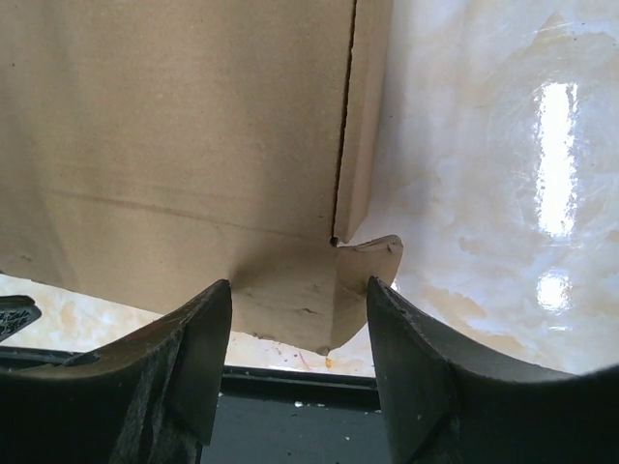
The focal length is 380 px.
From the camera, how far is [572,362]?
0.168 metres

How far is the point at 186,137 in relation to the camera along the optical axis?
0.137 meters

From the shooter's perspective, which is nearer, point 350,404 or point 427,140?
point 427,140

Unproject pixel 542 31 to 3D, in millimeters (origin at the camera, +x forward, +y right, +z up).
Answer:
(139, 86, 76)

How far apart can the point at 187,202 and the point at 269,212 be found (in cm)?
3.4

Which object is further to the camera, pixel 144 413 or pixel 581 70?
pixel 581 70

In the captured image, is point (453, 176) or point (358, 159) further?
point (453, 176)

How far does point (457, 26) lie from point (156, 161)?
0.128 m

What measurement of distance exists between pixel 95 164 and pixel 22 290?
184 millimetres

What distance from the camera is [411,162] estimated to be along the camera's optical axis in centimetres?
16.6

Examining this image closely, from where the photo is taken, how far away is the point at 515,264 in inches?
6.47

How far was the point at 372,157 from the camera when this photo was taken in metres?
0.163

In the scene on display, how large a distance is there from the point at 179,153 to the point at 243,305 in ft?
0.209

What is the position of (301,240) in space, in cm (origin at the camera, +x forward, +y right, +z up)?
(13.5, -0.3, -0.2)

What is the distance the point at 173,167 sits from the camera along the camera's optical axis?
0.142 meters

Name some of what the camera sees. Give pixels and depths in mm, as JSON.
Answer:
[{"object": "paper box", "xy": [175, 127], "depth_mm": 137}]

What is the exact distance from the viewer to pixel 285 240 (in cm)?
13.6

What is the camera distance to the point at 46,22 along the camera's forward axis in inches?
5.58
